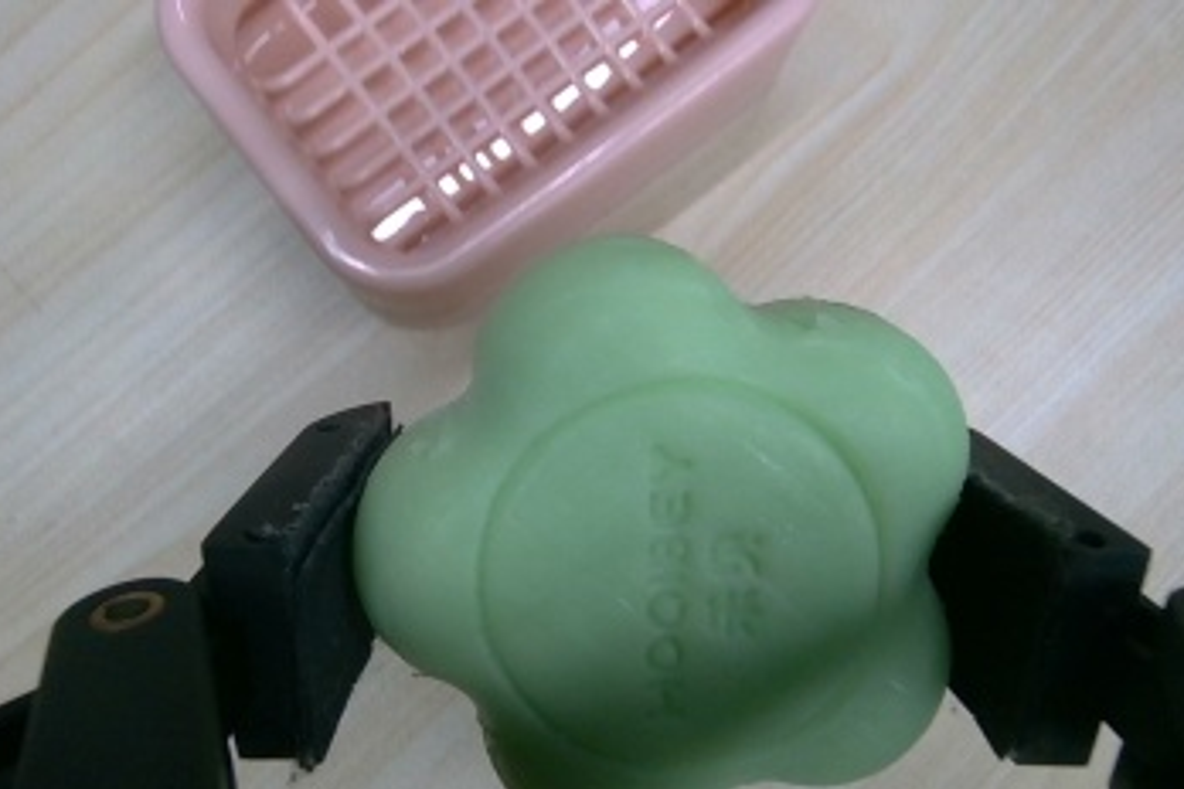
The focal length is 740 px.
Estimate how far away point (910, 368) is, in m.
0.07
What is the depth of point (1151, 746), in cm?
6.4
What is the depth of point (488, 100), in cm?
16.7
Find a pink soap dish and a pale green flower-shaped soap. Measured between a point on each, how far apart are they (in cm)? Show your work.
Pink soap dish: at (450, 127), depth ≈ 16.6 cm
Pale green flower-shaped soap: at (651, 522), depth ≈ 6.8 cm
Gap in the image plane ≈ 8.1 cm
Depth gap = 16.6 - 6.8 = 9.8 cm
Distance = √(gap in the image plane² + depth gap²) = √(8.1² + 9.8²) = 12.7 cm
